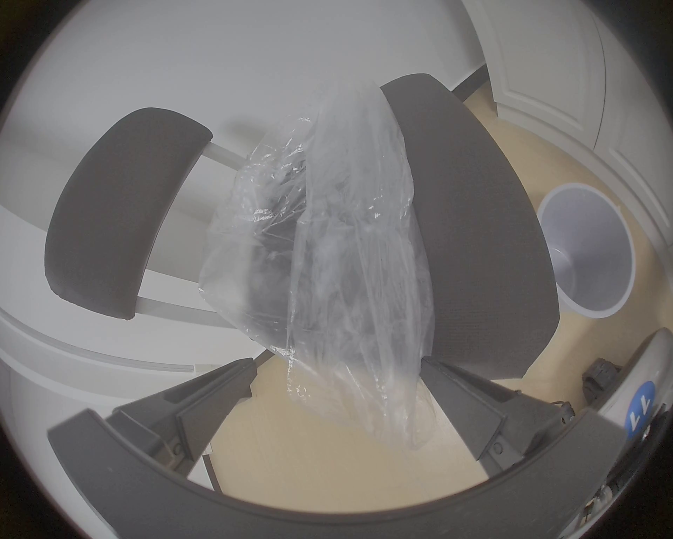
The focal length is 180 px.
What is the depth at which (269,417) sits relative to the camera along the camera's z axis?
783mm

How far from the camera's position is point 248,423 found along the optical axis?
889mm

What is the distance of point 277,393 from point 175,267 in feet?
2.55

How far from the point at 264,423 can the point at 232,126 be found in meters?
1.35

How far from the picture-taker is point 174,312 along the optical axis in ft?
0.70

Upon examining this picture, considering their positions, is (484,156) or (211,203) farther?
(211,203)

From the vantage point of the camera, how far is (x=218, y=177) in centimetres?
46.4

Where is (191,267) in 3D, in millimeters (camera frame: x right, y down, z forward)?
(-377, -7, 399)

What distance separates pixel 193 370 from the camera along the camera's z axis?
2.192 feet

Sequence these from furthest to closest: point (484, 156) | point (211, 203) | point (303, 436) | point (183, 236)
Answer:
point (303, 436) → point (211, 203) → point (183, 236) → point (484, 156)

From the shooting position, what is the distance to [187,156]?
0.24 meters

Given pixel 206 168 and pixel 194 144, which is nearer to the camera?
pixel 194 144

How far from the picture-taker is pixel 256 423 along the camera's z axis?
83.7cm

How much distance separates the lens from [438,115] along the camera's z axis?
0.12m

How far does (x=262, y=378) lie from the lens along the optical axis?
899mm

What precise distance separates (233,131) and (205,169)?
143 millimetres

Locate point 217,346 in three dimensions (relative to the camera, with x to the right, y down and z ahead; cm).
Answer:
(-48.1, 31.2, 62.8)

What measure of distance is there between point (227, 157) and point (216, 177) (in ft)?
0.65

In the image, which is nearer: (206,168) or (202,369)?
(206,168)

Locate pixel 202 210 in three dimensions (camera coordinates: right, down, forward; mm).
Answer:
(-448, -200, 507)

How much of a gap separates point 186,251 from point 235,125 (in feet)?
1.24

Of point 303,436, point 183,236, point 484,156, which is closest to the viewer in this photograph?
point 484,156

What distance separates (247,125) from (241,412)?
157.5cm
